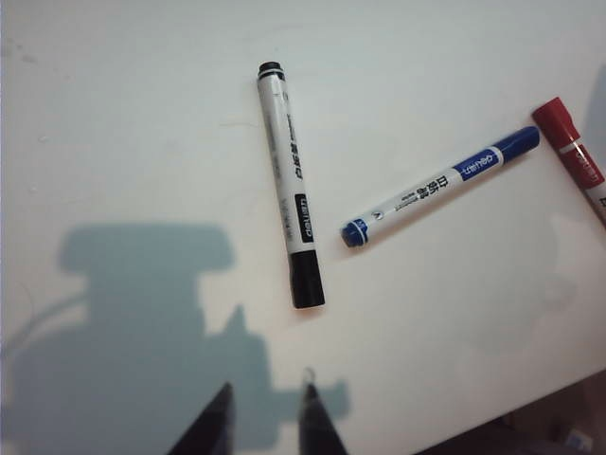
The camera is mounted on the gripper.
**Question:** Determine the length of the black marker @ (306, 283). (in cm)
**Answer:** 14 cm

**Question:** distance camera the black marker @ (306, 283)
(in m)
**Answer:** 0.24 m

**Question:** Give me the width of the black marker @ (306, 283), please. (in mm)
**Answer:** 15 mm

